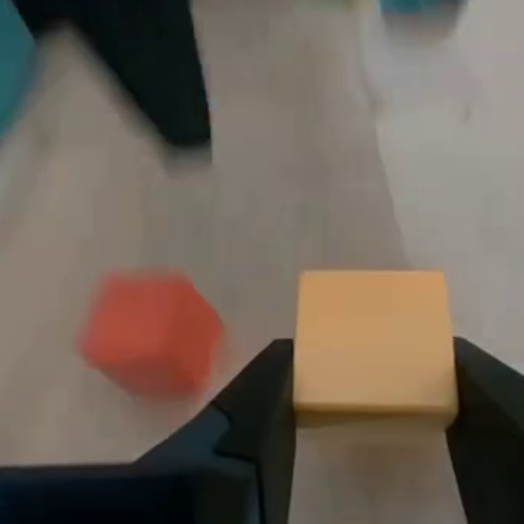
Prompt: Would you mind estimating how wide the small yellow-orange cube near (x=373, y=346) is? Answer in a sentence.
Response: Edge to edge, the small yellow-orange cube near (x=373, y=346) spans 3.0 cm.

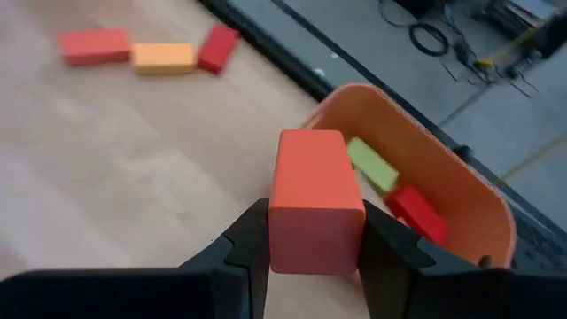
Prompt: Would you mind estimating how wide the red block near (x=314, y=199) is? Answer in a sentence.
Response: Edge to edge, the red block near (x=314, y=199) spans 2.8 cm.

